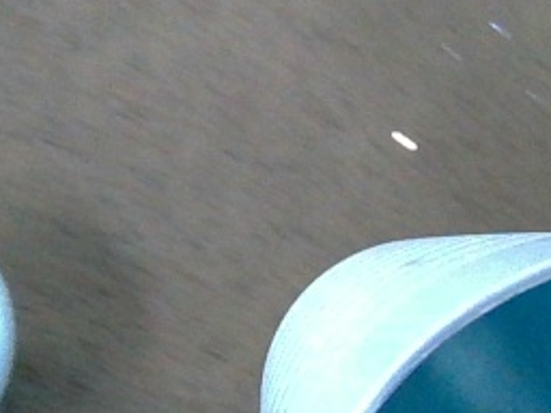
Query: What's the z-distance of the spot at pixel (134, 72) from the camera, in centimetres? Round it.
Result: 35
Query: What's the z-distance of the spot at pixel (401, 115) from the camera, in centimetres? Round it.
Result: 37
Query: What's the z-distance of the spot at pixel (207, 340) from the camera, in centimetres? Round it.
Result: 31
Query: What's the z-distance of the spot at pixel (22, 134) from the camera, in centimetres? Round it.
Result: 33
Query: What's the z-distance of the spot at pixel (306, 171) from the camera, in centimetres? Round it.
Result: 35
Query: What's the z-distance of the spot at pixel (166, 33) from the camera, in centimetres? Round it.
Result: 36
